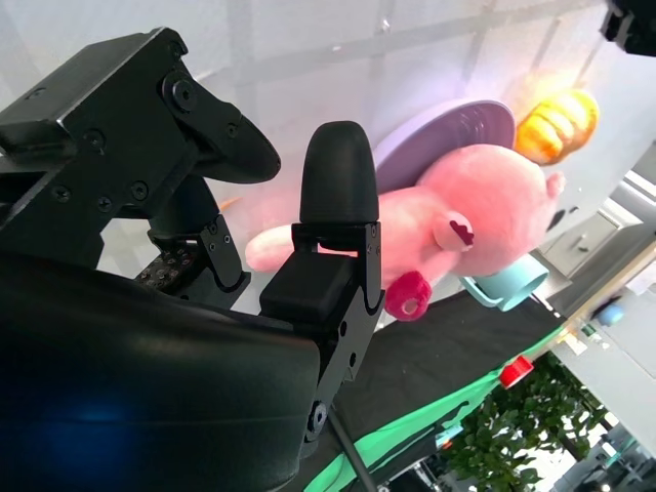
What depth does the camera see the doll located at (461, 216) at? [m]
~0.28 m

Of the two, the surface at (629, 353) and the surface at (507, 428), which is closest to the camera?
The surface at (629, 353)

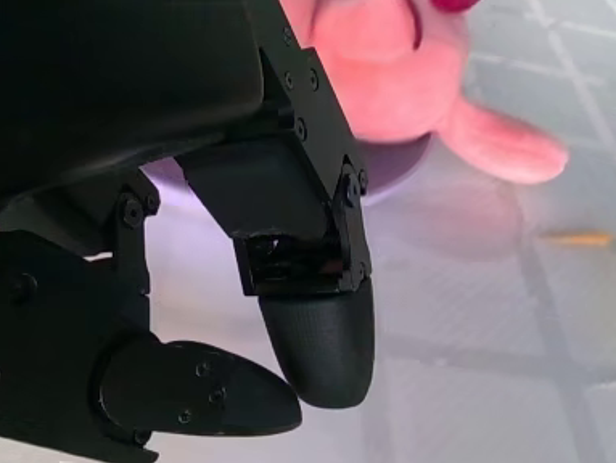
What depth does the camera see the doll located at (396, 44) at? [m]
~0.27 m

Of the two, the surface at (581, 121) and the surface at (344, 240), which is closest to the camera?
The surface at (344, 240)

